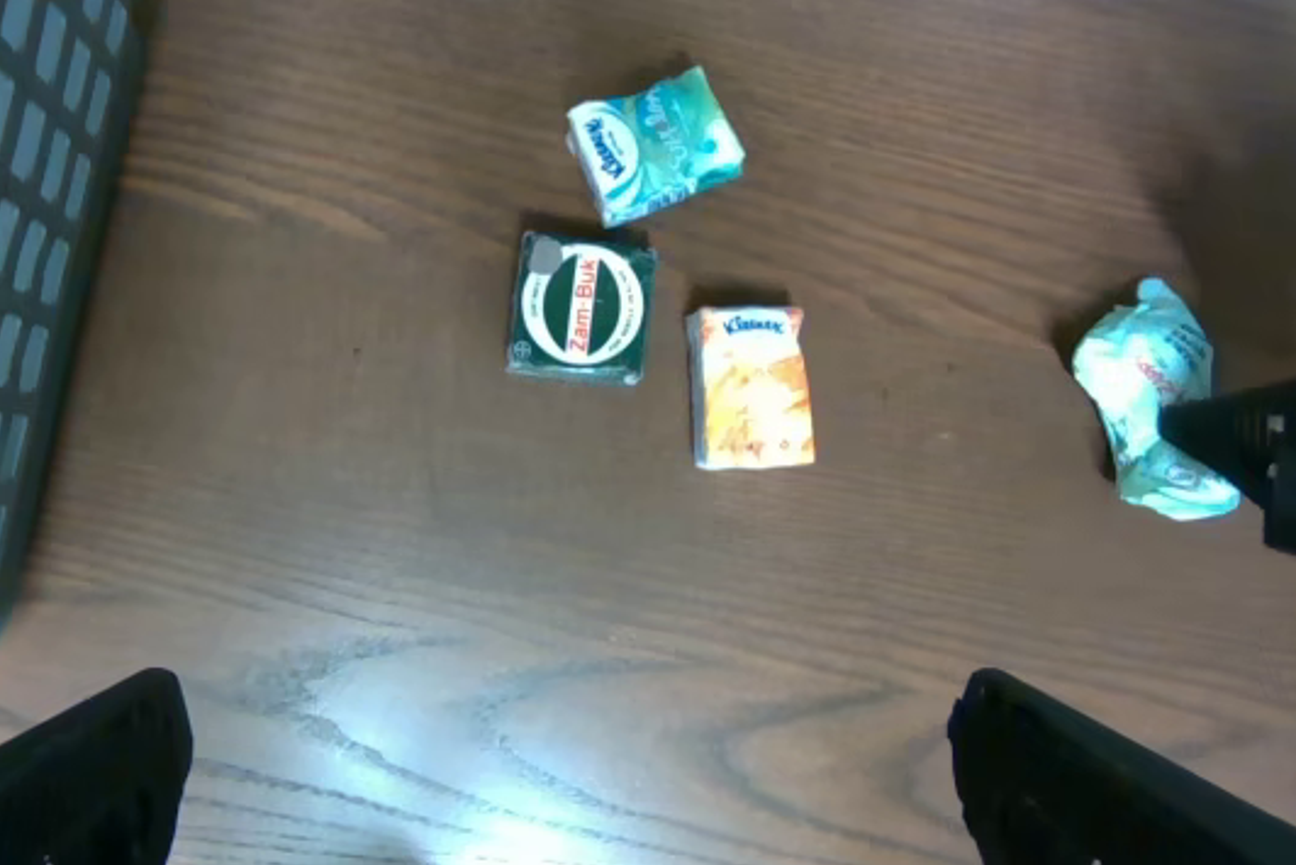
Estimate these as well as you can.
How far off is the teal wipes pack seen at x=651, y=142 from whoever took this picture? Roughly 357 millimeters.
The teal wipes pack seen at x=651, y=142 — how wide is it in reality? Roughly 68 millimeters.
